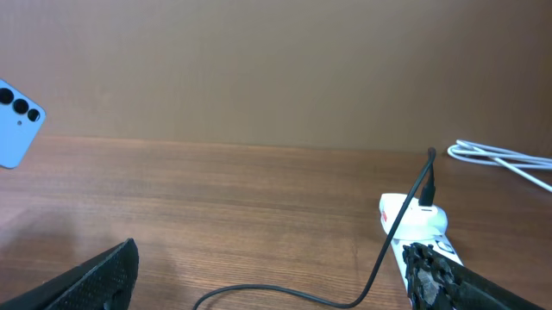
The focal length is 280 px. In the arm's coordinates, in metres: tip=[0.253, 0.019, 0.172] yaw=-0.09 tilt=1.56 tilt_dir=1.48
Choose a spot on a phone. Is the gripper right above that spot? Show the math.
Phone: pixel (21, 113)
Spot straight below the gripper: below the picture
Offset right in the picture: about -0.245 m
Offset up in the picture: about 0.189 m
Picture right, in the arm's axes = (cos(yaw), sin(yaw)) = (cos(-0.09), sin(-0.09)) = (0.996, -0.090)
Picture up, in the arm's axes = (-sin(yaw), cos(yaw)) = (0.090, 0.996)
Move = offset right * picture right + offset up * picture up = -0.245 * (0.996, -0.090) + 0.189 * (0.090, 0.996) = (-0.227, 0.210) m
Target = tip + move = (0.253, 0.019) + (-0.227, 0.210) = (0.026, 0.229) m
Length of the move = sqrt((-0.227)^2 + 0.210^2) = 0.309 m
Lined up (within 0.02 m)? 0.309 >= 0.02, so no
